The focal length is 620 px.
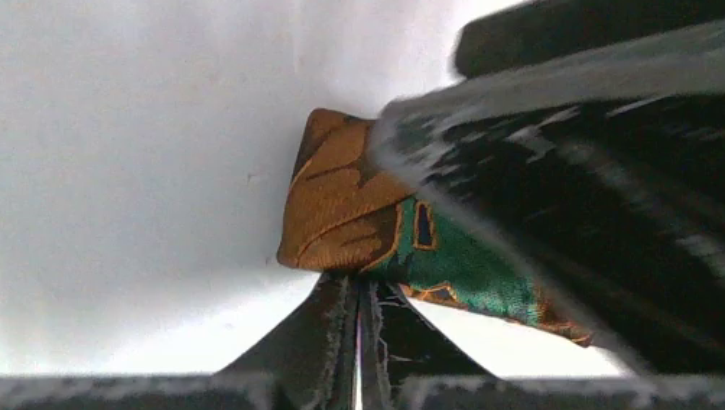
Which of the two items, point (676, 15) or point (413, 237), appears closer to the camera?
point (676, 15)

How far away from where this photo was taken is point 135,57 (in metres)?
0.12

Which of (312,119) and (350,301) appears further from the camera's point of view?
(312,119)

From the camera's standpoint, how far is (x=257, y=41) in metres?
0.13

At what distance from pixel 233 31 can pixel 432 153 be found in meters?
0.06

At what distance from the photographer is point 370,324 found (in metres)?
0.10

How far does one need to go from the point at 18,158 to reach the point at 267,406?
0.10 metres

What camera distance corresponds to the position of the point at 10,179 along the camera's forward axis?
0.368 ft

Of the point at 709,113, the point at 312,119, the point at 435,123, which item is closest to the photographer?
the point at 709,113

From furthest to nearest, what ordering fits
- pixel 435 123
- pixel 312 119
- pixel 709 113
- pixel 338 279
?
pixel 312 119
pixel 338 279
pixel 435 123
pixel 709 113

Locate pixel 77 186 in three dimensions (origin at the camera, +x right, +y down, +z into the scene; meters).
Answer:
(-0.055, -0.004, 0.119)

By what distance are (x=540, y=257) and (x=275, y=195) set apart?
67 mm

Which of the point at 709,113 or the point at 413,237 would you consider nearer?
the point at 709,113

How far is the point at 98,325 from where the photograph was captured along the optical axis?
125 millimetres

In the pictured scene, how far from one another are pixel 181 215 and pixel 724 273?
0.10 meters

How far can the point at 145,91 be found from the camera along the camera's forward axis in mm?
123

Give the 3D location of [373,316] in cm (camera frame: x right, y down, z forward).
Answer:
(0.2, 1.8, 9.9)

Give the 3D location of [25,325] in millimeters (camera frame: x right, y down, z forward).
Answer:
(-64, 23, 118)

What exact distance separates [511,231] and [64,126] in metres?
0.08

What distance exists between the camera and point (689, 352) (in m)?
0.09

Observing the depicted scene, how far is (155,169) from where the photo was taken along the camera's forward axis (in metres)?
0.13

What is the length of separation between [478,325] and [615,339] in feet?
0.32

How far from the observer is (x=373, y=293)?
0.11 meters
